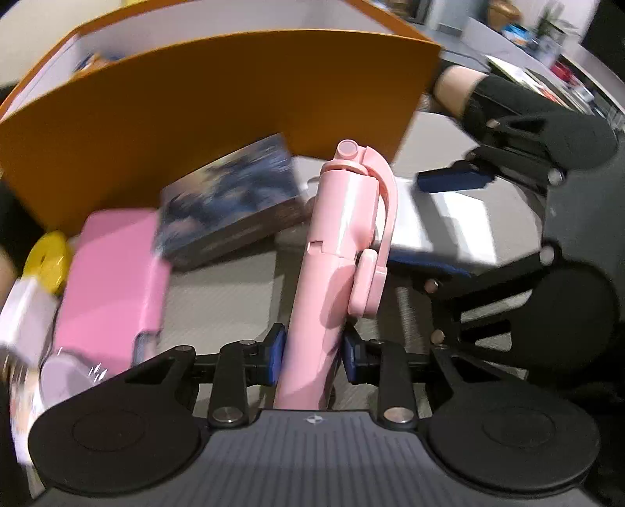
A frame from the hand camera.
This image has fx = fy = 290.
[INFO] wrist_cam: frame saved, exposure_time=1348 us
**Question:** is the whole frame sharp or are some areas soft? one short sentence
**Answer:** Some areas are soft, especially the background and the items on the left.

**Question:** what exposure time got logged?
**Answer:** 1348 us

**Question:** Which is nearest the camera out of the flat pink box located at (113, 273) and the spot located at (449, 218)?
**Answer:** the flat pink box

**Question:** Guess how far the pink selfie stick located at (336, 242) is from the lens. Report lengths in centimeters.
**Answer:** approximately 13.4 centimetres

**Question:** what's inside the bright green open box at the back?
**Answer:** That open box is orange-brown, not green; its contents are mostly hidden.

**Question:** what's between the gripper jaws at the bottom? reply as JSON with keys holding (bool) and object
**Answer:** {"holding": true, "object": "pink stick-like device with a folding clamp at the top"}

